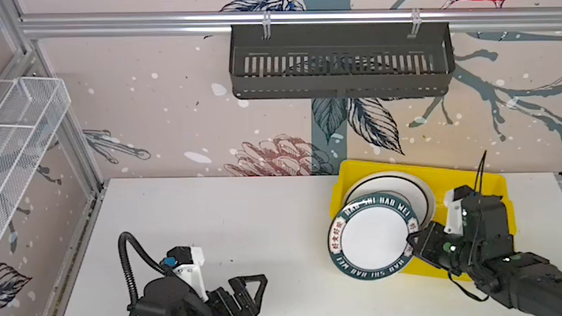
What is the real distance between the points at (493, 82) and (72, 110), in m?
0.943
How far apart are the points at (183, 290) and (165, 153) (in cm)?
66.6
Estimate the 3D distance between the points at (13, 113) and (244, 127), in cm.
46.6
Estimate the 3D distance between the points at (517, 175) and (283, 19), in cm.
69.1
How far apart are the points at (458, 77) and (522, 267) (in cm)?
56.5
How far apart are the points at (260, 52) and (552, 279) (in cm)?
66.4
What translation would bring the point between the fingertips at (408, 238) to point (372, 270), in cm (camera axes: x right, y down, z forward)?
-7.0, 5.9, -0.7
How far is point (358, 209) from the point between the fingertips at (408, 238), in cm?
12.4
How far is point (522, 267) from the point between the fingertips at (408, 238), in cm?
28.5
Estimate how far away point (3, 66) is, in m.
0.953
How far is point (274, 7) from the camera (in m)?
0.986
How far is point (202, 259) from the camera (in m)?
0.783
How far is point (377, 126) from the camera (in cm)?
119.5
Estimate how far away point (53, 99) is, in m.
0.903
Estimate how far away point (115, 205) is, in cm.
124.1
